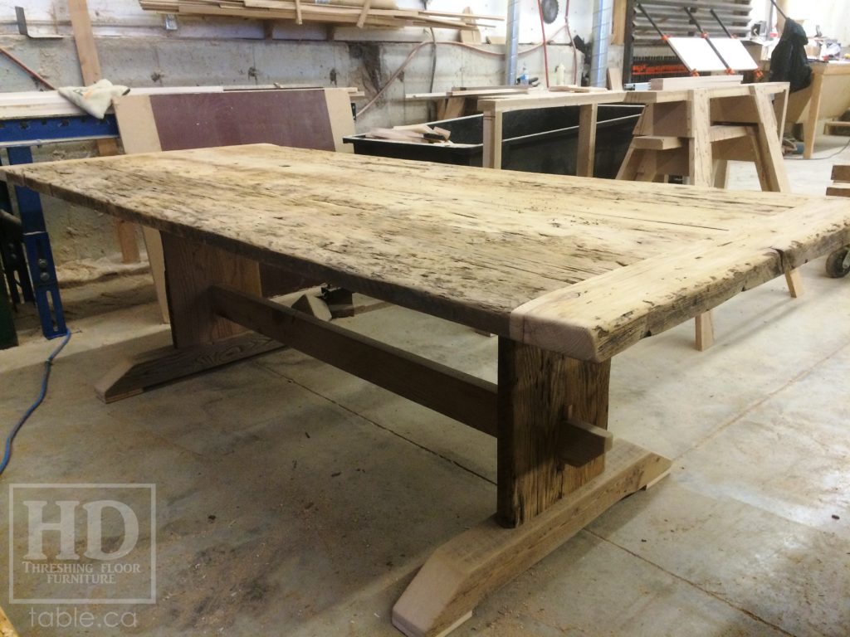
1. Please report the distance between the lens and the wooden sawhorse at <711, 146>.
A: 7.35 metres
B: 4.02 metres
B: 4.02 metres
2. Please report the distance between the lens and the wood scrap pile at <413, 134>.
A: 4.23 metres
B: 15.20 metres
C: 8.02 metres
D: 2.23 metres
A: 4.23 metres
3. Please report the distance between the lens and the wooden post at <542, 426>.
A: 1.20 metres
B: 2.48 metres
B: 2.48 metres
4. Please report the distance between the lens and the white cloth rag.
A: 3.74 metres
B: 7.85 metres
A: 3.74 metres
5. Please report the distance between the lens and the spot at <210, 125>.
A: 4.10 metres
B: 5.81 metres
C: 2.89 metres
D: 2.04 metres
A: 4.10 metres
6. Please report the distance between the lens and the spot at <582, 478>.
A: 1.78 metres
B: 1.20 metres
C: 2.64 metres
C: 2.64 metres
